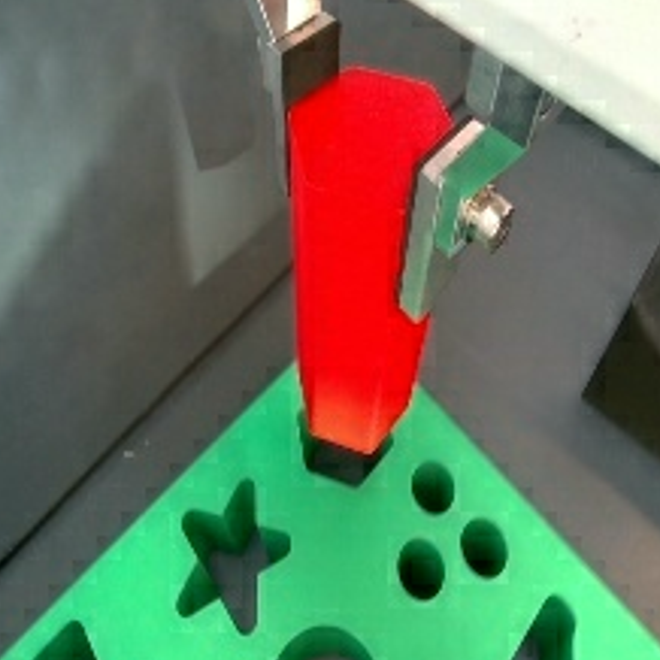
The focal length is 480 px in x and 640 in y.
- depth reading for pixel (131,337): 312 millimeters
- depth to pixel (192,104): 331 millimeters
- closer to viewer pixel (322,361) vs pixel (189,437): pixel (322,361)
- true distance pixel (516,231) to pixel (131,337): 302 millimeters
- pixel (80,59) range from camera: 295 millimeters
